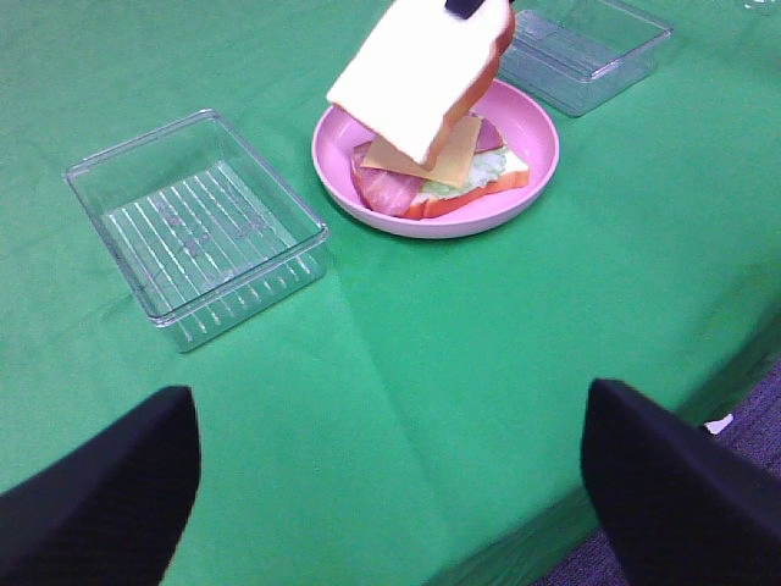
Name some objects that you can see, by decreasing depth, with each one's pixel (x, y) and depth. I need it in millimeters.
- clear plastic container: [575, 56], 643 mm
- pink plate: [526, 128], 545 mm
- ham slice: [488, 138], 516 mm
- clear plastic container: [201, 230], 499 mm
- cheese slice: [452, 167], 494 mm
- ham slice: [386, 192], 488 mm

